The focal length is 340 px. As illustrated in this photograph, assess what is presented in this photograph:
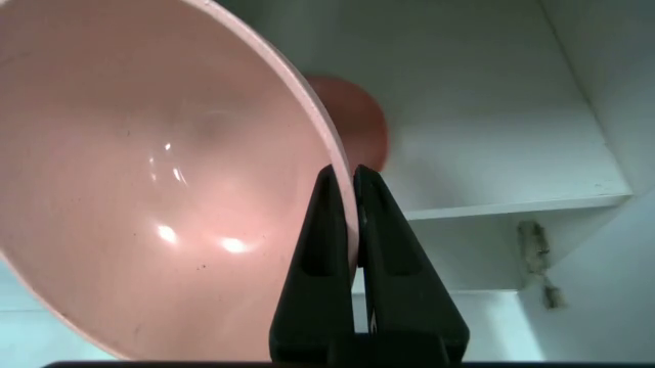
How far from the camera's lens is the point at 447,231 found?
52.5 centimetres

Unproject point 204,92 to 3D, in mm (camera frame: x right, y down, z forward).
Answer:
(-53, -41, 145)

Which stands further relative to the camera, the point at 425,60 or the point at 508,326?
the point at 508,326

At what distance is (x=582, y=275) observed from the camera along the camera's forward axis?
0.31m

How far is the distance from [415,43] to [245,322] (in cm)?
31.3

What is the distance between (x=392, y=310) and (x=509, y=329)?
60.8cm

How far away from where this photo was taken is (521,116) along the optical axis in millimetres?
277

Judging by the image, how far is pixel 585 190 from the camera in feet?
0.78

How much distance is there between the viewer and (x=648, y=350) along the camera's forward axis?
0.25 m

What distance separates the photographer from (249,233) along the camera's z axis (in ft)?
0.55

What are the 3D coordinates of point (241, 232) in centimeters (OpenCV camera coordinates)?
(-4.2, 2.4, 16.9)

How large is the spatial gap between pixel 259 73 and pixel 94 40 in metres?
0.06

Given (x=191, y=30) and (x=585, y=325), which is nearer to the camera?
(x=191, y=30)

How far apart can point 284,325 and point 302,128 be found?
82 mm

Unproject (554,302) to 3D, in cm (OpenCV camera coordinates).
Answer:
(25.9, 13.1, 37.2)

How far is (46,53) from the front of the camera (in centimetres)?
12.0

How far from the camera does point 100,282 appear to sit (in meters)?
0.15

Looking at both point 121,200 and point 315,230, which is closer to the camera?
point 315,230

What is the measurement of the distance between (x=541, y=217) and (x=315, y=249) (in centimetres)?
36.7

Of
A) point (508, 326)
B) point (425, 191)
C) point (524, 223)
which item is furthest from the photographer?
point (508, 326)

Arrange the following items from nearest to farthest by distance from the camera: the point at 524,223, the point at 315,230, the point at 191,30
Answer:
the point at 315,230 < the point at 191,30 < the point at 524,223

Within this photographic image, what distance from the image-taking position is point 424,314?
2.77 inches

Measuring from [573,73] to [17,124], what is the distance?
0.37 metres
